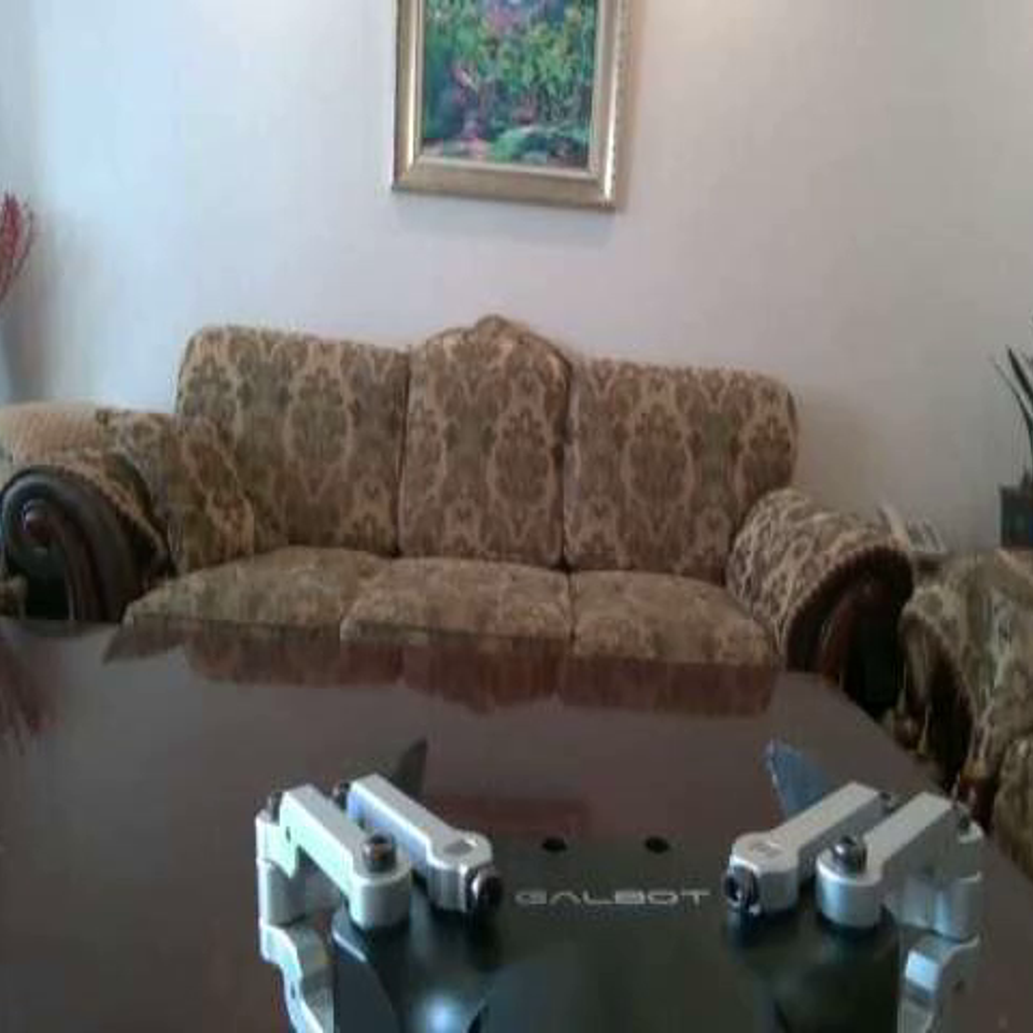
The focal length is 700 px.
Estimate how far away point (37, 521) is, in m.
1.695
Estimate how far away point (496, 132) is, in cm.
249.1
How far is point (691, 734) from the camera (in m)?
1.058
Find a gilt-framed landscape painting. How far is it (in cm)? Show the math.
Location: (511, 85)
Edges: (398, 99), (620, 104)
Apparent size = sqrt((620 - 398)^2 + (104 - 99)^2) = 222 px
True size ≈ 78.2 cm
Depth = focal length * true size / apparent size = 700 * 78.2 / 222 = 246.6 cm
